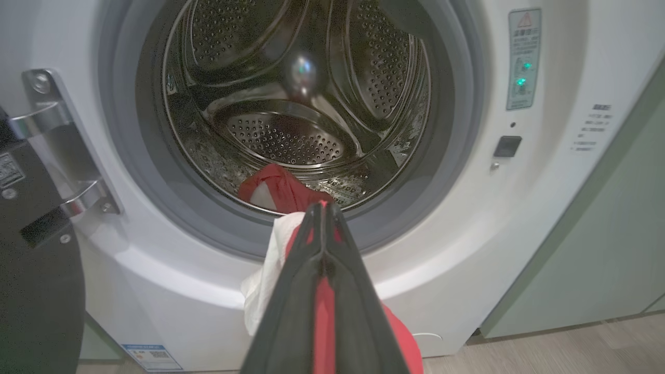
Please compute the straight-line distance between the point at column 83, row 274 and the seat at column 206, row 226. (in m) Not in view.
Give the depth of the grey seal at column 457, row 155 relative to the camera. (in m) 0.248
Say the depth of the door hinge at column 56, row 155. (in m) 0.206
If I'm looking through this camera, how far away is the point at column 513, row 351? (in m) 0.542
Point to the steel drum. column 291, row 104
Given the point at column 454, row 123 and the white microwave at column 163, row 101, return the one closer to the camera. White microwave not found.
